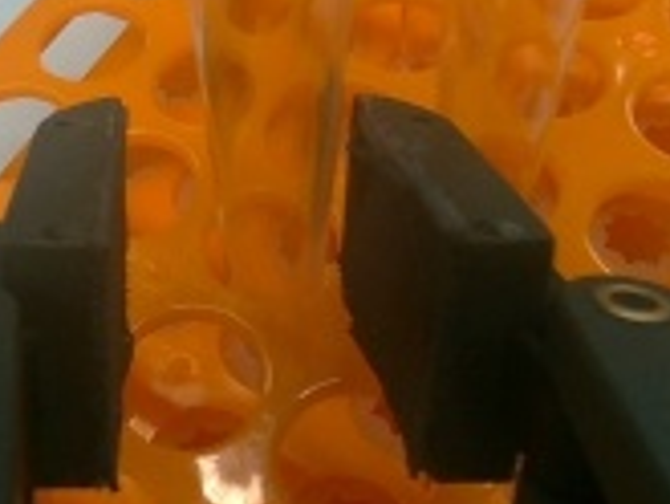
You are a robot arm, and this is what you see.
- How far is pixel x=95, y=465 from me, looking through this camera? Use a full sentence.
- The range from the camera to pixel x=95, y=465 is 0.074 metres.
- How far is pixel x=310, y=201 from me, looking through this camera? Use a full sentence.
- The range from the camera to pixel x=310, y=201 is 0.088 metres.
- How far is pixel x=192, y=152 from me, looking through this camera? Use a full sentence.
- The range from the camera to pixel x=192, y=152 is 0.129 metres.
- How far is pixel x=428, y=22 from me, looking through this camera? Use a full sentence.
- The range from the camera to pixel x=428, y=22 is 0.147 metres.
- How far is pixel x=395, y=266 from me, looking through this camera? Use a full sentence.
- The range from the camera to pixel x=395, y=266 is 0.085 metres.
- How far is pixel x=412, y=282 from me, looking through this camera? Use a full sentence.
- The range from the camera to pixel x=412, y=282 is 0.082 metres.
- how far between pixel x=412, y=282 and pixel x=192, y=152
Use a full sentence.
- Taking depth into account, pixel x=412, y=282 and pixel x=192, y=152 are 0.057 metres apart.
